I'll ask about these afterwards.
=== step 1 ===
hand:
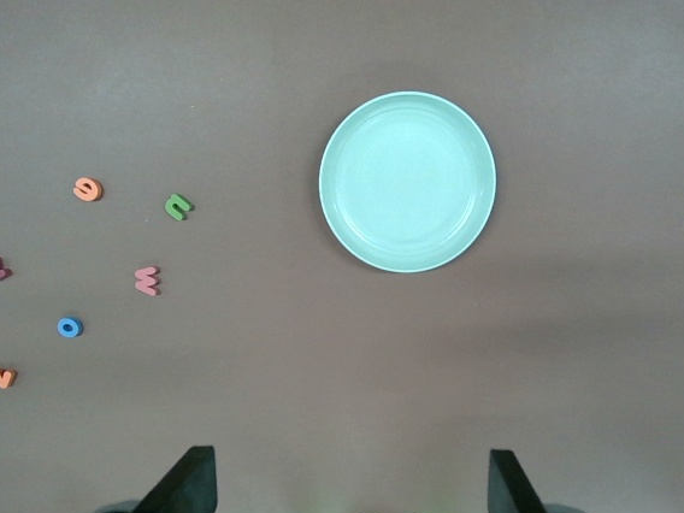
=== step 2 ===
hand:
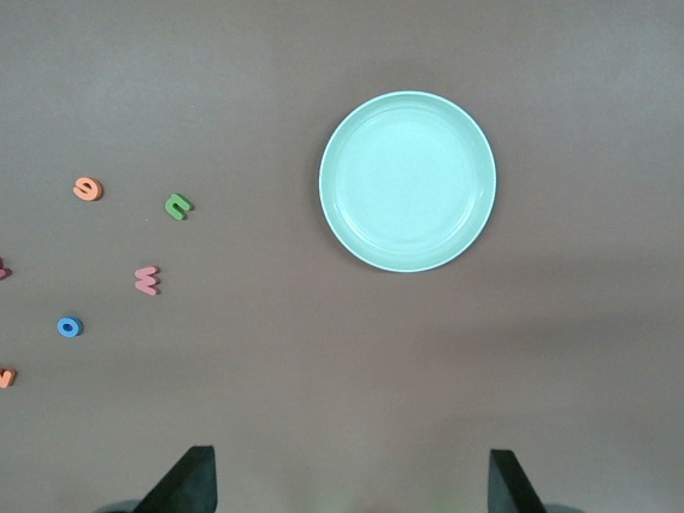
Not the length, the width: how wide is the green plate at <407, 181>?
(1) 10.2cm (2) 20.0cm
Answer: (2) 20.0cm
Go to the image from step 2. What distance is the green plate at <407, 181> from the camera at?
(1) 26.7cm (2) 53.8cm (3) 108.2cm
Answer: (2) 53.8cm
